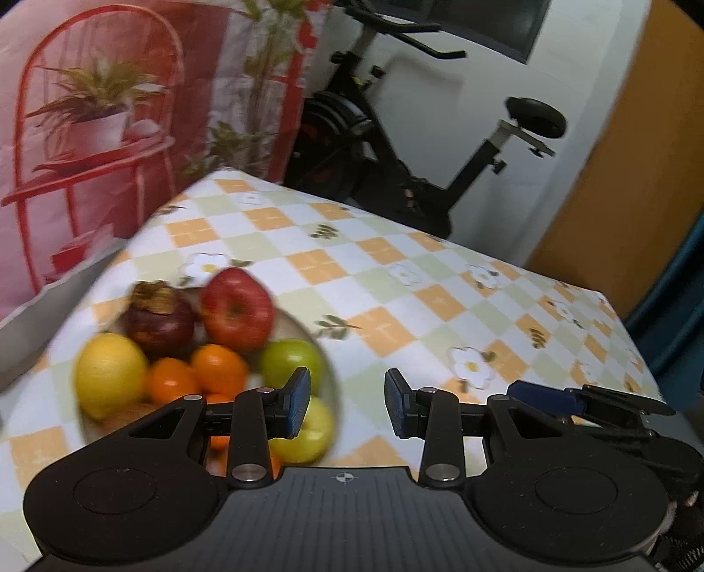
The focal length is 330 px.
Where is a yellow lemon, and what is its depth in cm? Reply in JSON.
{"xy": [111, 366], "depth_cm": 15.4}
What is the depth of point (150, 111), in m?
0.55
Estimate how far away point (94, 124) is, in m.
0.44
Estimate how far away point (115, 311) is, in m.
0.24
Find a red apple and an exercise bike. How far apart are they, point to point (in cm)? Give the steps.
Red apple: pixel (238, 310), depth ≈ 21.8 cm
Exercise bike: pixel (328, 165), depth ≈ 114.8 cm
Gap in the image plane ≈ 49.7 cm
Depth gap = 114.8 - 21.8 = 93.0 cm
Distance = sqrt(gap in the image plane^2 + depth gap^2) = sqrt(49.7^2 + 93.0^2) = 105.4 cm
